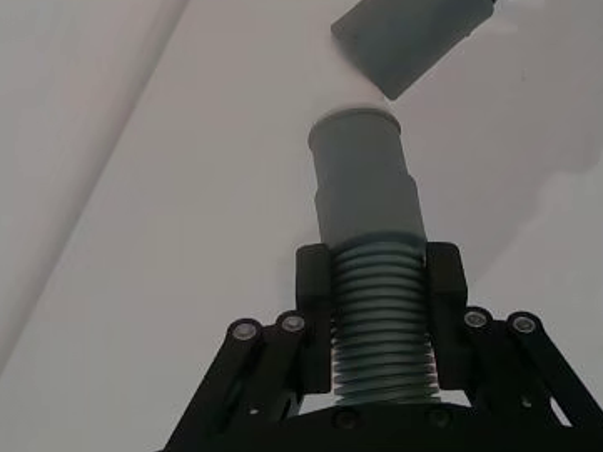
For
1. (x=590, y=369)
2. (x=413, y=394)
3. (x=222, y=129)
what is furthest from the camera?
(x=222, y=129)

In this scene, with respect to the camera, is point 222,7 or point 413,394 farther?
point 222,7

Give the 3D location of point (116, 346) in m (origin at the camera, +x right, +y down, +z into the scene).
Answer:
(-0.076, 0.049, 0.281)

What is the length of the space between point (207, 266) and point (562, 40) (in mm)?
172

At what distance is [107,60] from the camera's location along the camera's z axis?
1.146ft

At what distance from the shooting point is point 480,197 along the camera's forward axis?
9.62 inches

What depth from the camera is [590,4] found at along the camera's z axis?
0.256 metres

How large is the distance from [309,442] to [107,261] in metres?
0.210

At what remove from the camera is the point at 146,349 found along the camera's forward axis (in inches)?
10.81

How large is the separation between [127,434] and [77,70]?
7.59 inches

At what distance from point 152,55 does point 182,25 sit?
0.072ft

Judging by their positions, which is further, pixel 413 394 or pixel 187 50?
pixel 187 50

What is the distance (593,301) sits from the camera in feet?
0.708

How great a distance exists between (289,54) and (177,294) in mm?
121

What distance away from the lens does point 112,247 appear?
11.88 inches

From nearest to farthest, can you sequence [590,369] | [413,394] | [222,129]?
[413,394] → [590,369] → [222,129]

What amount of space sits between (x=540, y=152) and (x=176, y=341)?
0.161 meters

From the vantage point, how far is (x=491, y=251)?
9.26 inches

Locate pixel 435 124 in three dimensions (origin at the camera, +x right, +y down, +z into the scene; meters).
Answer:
(0.055, -0.042, 0.263)

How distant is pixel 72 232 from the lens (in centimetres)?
31.5

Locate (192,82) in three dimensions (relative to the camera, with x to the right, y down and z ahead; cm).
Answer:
(-5.2, -7.0, 32.2)

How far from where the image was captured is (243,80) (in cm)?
31.0

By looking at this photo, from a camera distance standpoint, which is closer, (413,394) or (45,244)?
(413,394)
